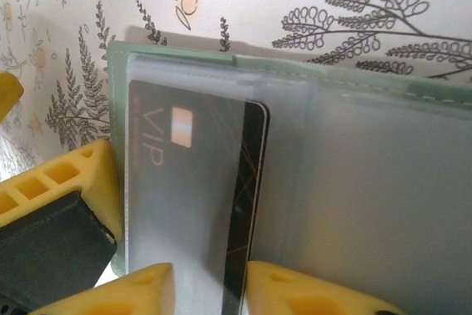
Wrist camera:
Which way the black credit card seen at [189, 204] moves to reach the pale green card holder seen at [272, 65], left or right in the image: right.
Considering only the image's vertical axis, the way the black credit card seen at [189, 204] lies from the pale green card holder seen at [272, 65] is down.
